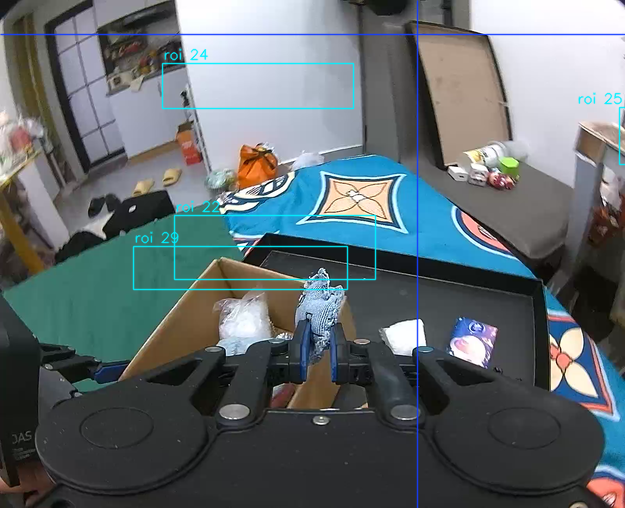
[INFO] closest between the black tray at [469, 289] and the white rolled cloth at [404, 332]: The white rolled cloth.
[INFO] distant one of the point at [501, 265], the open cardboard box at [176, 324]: The point at [501, 265].
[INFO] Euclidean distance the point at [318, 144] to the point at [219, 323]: 149 cm.
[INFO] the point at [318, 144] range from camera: 160 cm.
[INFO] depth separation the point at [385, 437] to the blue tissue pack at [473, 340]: 23 cm.
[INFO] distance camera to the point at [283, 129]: 146 cm.
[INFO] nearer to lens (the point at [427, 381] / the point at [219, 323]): The point at [427, 381].
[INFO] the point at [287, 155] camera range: 156 cm.
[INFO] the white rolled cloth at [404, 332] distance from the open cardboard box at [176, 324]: 24 cm.
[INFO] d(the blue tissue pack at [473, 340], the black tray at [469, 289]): 9 cm.
